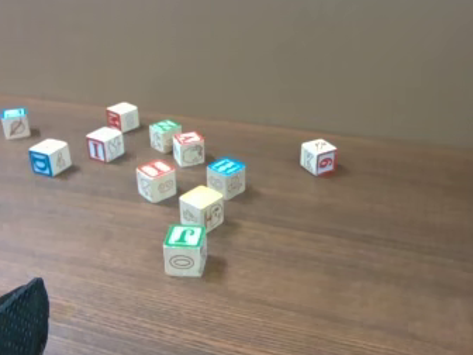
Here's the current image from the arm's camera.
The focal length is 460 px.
the green-topped cube near [186, 235] less than 10 centimeters from the end effector fingertips -> No.
What left-right shift would put the TCP in line with the red-faced cube near [318, 151] (cm)? Count right as positive. -> +5.4
How far to go forward till I'm level with the red-faced cube near [318, 151] (cm)? -> 39.4
